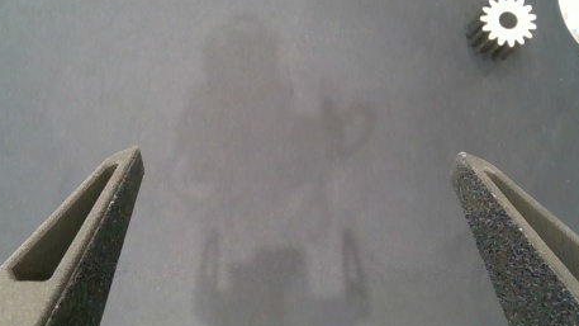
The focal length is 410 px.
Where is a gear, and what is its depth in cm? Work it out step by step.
Location: (501, 28)
Opposite edges: (483, 12), (521, 43)
Apparent size = √((521 - 483)² + (43 - 12)²) = 49 px
True size ≈ 3.7 cm
Distance = focal length · true size / apparent size = 410 · 3.7 / 49 = 31.0 cm
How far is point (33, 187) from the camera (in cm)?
32.5
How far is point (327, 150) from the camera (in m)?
0.328
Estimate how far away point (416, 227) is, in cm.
31.9
